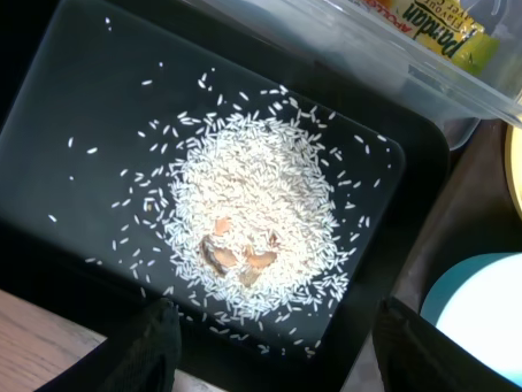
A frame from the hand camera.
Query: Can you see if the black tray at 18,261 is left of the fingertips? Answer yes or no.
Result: yes
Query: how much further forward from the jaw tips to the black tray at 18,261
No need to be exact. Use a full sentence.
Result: The forward distance from the fingertips along the gripper's axis to the black tray at 18,261 is 12 centimeters.
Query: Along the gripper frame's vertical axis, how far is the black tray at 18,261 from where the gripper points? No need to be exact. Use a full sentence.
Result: The TCP, moving up or down in the gripper's own frame to center on the black tray at 18,261, needs to go 7 centimeters down.
